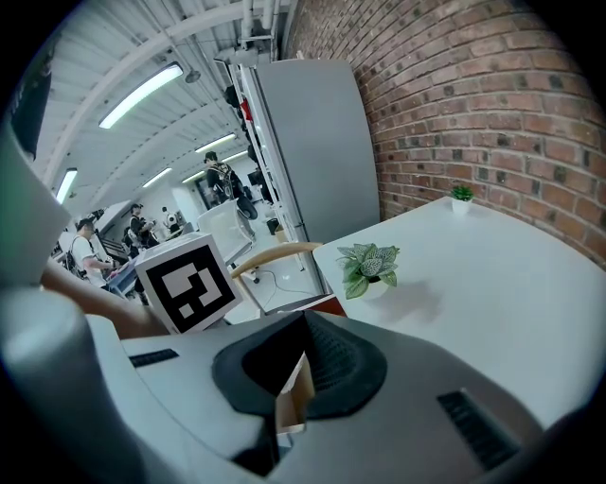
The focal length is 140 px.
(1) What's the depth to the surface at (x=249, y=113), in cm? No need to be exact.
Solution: The surface at (x=249, y=113) sits about 64 cm away.
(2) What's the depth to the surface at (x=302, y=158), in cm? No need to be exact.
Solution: The surface at (x=302, y=158) sits about 62 cm away.
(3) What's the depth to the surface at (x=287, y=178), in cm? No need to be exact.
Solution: The surface at (x=287, y=178) sits about 64 cm away.
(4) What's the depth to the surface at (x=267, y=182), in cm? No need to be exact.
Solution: The surface at (x=267, y=182) sits about 112 cm away.
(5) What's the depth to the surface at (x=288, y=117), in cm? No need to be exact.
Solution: The surface at (x=288, y=117) sits about 53 cm away.
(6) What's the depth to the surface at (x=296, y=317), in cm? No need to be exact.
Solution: The surface at (x=296, y=317) sits about 10 cm away.
